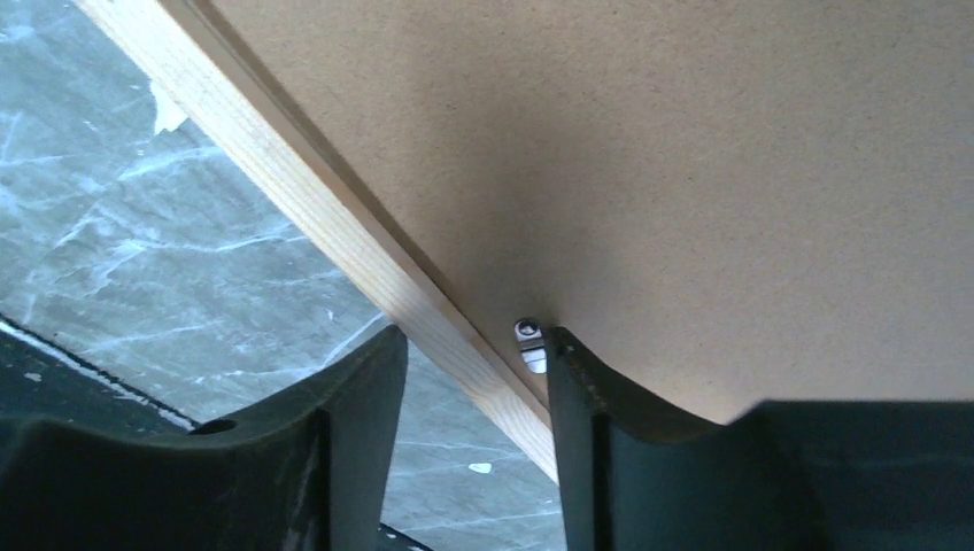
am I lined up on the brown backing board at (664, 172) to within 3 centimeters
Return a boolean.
False
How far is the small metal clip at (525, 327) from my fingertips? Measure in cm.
Roughly 1.5 centimeters.
